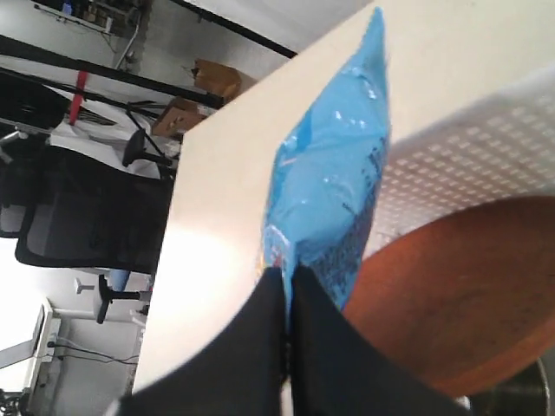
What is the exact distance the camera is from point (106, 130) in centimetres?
229.9

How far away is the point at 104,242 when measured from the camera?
1.665 meters

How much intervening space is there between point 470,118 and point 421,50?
0.175 meters

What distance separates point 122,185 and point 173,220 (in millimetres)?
1058

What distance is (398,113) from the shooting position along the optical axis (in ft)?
1.101

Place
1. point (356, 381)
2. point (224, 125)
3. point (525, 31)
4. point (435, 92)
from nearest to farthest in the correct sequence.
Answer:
point (356, 381) → point (525, 31) → point (435, 92) → point (224, 125)

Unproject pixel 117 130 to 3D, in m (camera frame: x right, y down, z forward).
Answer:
(-0.863, -0.330, 2.329)

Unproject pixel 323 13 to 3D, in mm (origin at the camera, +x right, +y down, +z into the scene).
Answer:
(92, -346, 836)

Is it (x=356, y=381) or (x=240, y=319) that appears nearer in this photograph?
(x=356, y=381)

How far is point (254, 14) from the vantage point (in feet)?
2.833

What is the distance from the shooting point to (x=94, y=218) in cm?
165.7

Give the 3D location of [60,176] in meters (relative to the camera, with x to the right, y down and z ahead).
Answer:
(-0.810, -0.056, 1.614)

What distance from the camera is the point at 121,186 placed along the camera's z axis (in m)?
1.725

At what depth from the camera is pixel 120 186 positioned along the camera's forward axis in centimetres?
172.1

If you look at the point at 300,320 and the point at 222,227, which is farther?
the point at 222,227

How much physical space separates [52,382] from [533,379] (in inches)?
108.00

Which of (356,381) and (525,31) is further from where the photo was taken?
(525,31)

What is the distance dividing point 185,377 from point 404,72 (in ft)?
1.057

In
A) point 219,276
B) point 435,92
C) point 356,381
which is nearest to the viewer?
point 356,381

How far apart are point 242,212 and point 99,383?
2.471m

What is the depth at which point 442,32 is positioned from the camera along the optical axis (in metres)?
0.313

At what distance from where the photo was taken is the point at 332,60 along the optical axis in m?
0.432

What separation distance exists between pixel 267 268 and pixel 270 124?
16.48 inches
